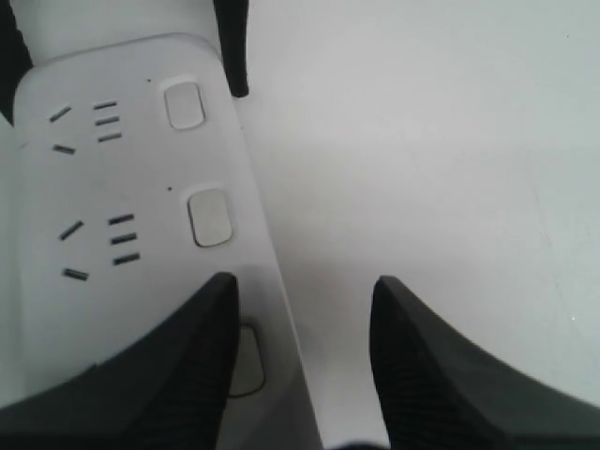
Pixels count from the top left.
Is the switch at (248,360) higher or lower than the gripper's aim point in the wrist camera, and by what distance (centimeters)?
down by 0.5
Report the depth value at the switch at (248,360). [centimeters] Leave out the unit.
11.7
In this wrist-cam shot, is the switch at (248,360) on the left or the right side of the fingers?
left
